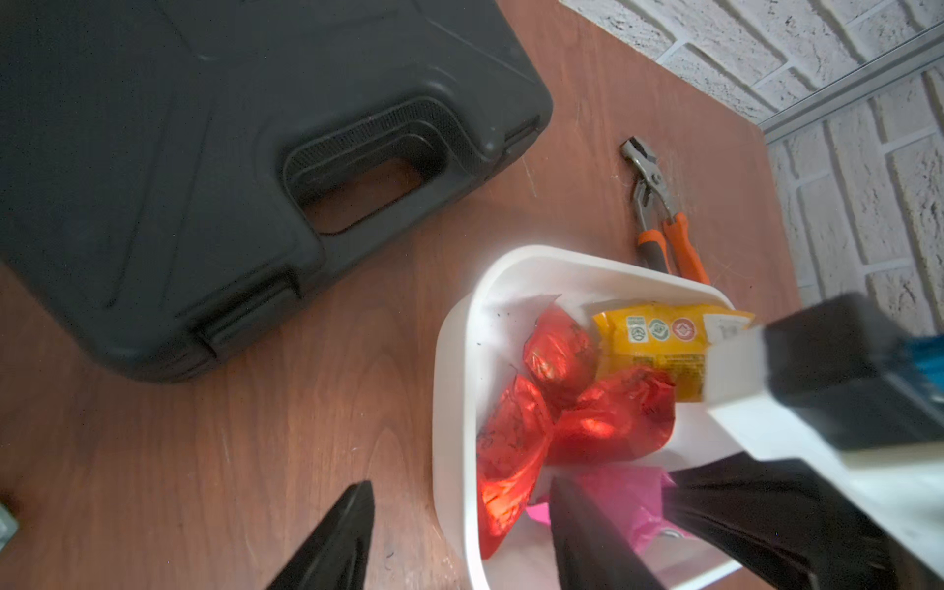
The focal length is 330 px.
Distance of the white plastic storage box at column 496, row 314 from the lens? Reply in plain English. The depth of the white plastic storage box is 22 centimeters.
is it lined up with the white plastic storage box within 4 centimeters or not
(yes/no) Yes.
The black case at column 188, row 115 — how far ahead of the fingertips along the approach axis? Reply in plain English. Ignoring sideways offset, the black case at column 188, row 115 is ahead of the fingertips along the gripper's pointing direction by 6 centimeters.
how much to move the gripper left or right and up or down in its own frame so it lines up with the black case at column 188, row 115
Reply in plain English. To line the gripper up with the black case at column 188, row 115 in its own frame, it should move 9 centimeters to the left and 9 centimeters up.
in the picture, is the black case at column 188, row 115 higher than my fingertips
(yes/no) Yes.
